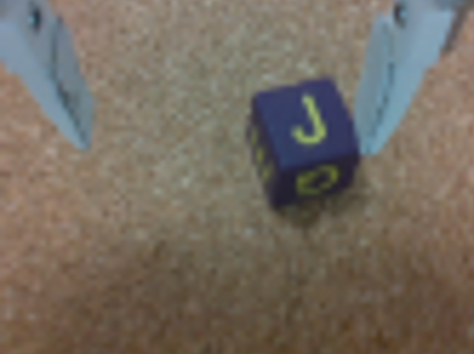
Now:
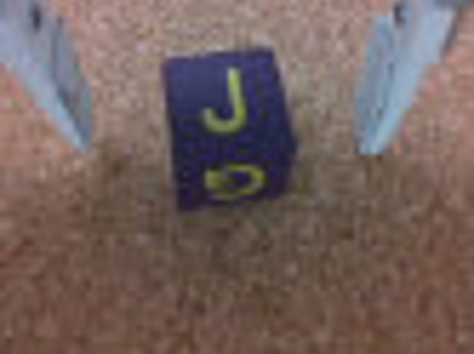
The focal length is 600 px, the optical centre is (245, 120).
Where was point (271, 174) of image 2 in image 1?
[344, 172]
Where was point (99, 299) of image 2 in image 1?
[226, 281]
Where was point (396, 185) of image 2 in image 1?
[429, 172]
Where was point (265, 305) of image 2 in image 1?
[350, 271]
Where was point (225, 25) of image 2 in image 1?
[273, 60]
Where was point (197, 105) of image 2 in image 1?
[287, 126]
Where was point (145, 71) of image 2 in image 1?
[219, 103]
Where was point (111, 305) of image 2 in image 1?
[236, 284]
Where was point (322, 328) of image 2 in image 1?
[395, 282]
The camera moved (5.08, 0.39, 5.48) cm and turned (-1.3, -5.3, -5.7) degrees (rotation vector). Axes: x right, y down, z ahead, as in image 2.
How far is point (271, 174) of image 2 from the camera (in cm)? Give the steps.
Same point in image 1: (344, 172)
Lens distortion: small
With the camera's turn undone = (344, 172) rotated by (1.3, 5.3, 5.7) degrees = (397, 172)
Shift in x = 397 − 271 = 126 px
Pixels from centre = 397 − 245 = 152 px
Depth = (focal length × move right − pixels from centre × move ahead) ÷ shift = (600 × 5.08 − 152 × 5.48) ÷ 126 = (3048 − 832.96) ÷ 126 = 2215.04 ÷ 126 = 17.6 cm
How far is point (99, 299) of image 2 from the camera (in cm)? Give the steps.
Same point in image 1: (226, 281)
Lens distortion: small
With the camera's turn undone = (226, 281) rotated by (1.3, 5.3, 5.7) degrees = (266, 267)
Shift in x = 266 − 99 = 167 px
Pixels from centre = 266 − 245 = 21 px
Depth = (focal length × move right − pixels from centre × move ahead) ÷ shift = (600 × 5.08 − 21 × 5.48) ÷ 167 = (3048 − 115.08) ÷ 167 = 2932.92 ÷ 167 = 17.6 cm
